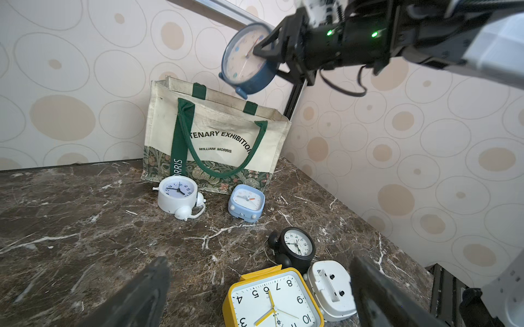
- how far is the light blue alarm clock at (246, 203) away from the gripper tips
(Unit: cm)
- 39.1 cm.
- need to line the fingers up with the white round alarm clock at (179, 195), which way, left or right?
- Left.
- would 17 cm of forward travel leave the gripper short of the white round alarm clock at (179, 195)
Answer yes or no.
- Yes.
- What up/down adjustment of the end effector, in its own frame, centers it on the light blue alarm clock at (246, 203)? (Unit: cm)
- 21.8 cm down.
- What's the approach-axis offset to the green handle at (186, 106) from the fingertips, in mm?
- 323 mm.
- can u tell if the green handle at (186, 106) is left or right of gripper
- Left.
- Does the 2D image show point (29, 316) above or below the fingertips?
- Below.
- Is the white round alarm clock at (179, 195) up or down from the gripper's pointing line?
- Down.
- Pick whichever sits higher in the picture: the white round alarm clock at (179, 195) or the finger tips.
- The white round alarm clock at (179, 195).
